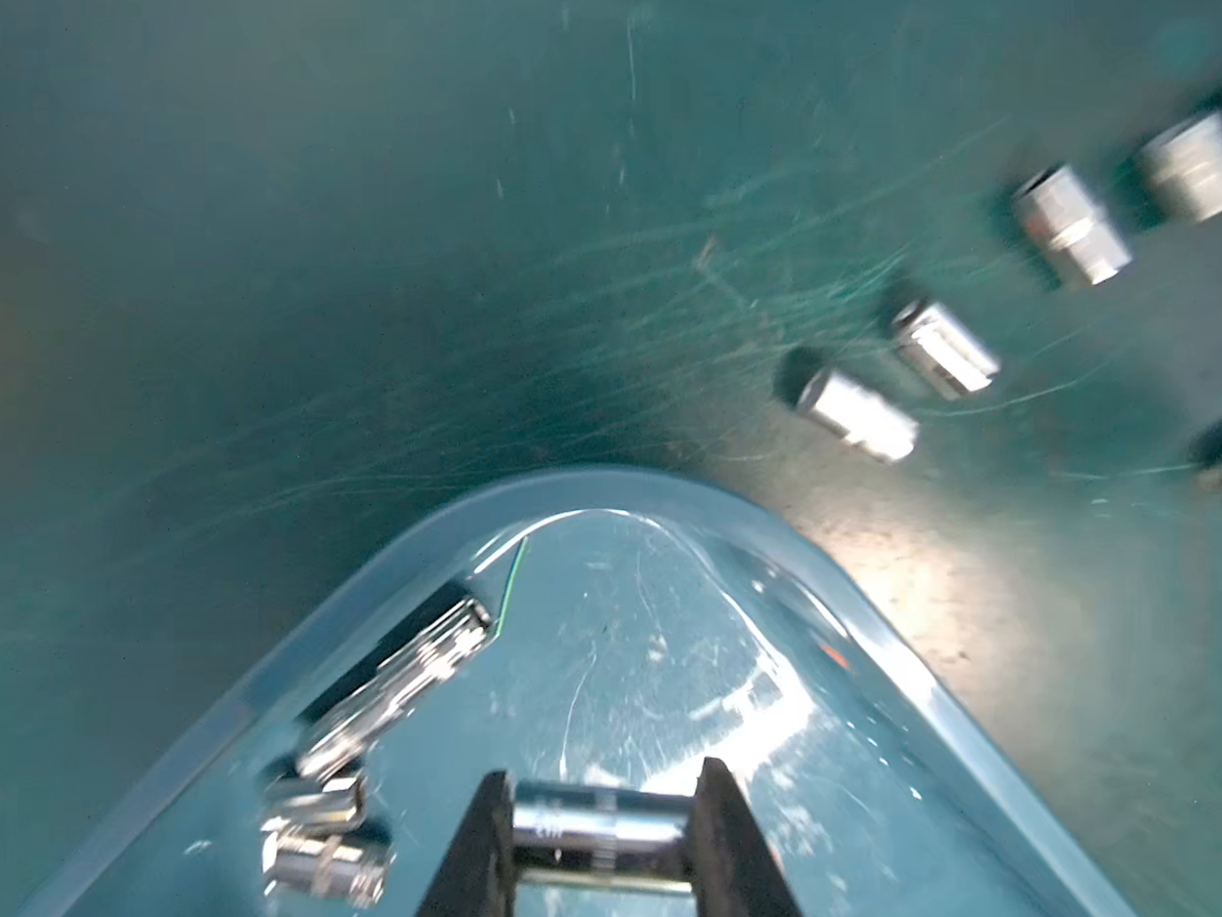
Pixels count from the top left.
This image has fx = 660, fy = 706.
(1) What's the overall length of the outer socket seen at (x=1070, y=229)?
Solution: Looks like 1.1 in.
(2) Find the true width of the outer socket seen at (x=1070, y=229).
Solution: About 0.6 in.
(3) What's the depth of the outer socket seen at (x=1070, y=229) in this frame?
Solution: That's 5.8 in.
